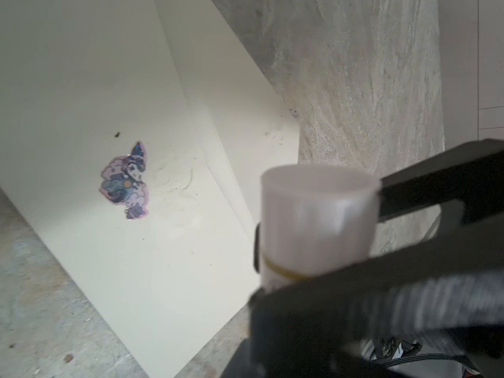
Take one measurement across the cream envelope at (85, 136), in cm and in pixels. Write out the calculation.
Real size ~ 15.7 cm
Opposite edges: (8, 197), (228, 24)
Apparent size = sqrt((228 - 8)**2 + (197 - 24)**2) = 280 px
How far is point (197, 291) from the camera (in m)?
0.187
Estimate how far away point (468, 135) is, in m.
0.568
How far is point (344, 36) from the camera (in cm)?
28.7
